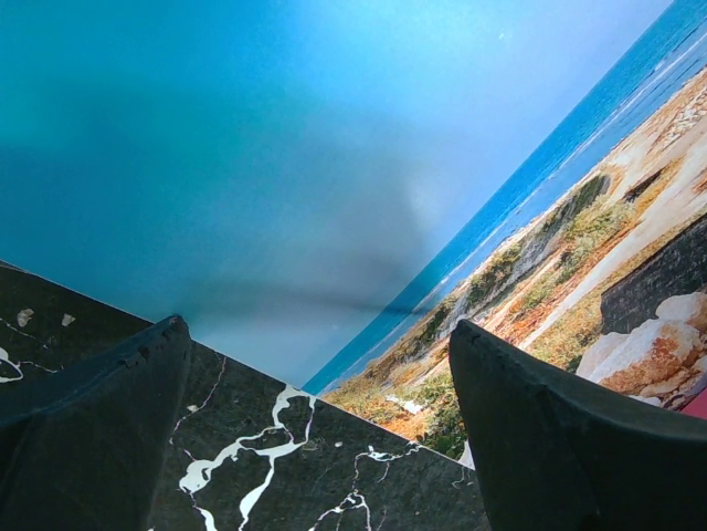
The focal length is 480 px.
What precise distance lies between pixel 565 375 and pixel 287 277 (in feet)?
0.259

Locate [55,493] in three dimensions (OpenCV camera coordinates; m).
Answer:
(-0.048, 0.037, 0.074)

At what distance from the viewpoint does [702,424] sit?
0.074 metres

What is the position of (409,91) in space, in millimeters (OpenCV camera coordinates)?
(14, -44, 122)

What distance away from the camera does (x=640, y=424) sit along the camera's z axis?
0.234 ft

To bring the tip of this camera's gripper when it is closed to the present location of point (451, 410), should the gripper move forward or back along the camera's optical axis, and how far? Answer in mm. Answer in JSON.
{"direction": "forward", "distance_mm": 42}

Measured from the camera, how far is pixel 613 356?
19.3 cm

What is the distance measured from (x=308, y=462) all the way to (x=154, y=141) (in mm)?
141

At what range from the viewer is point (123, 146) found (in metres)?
0.115

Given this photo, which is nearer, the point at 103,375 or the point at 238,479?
the point at 103,375

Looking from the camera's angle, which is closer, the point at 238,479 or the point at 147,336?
the point at 147,336

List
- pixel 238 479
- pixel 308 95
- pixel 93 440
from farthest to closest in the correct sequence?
pixel 238 479
pixel 308 95
pixel 93 440

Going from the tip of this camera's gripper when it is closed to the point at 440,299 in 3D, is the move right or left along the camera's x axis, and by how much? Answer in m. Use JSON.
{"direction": "right", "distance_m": 0.039}

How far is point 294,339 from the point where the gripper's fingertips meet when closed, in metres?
0.013

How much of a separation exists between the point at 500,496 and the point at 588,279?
0.293 feet

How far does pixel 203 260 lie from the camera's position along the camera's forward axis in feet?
0.444

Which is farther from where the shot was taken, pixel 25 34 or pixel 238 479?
pixel 238 479

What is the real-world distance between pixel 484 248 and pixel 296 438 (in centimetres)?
10.3

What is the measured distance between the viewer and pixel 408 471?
0.213 metres

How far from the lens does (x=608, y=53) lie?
0.128m

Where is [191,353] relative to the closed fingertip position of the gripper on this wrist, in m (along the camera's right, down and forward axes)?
(-0.042, 0.010, 0.006)

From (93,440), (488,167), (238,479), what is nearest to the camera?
(93,440)

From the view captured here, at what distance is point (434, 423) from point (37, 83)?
0.567 feet

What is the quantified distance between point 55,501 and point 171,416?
2.32 inches

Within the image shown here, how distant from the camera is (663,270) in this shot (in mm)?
173

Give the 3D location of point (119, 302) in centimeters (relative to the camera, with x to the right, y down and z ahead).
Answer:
(-6.9, 1.1, 13.7)

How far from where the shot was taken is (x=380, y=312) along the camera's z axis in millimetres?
158
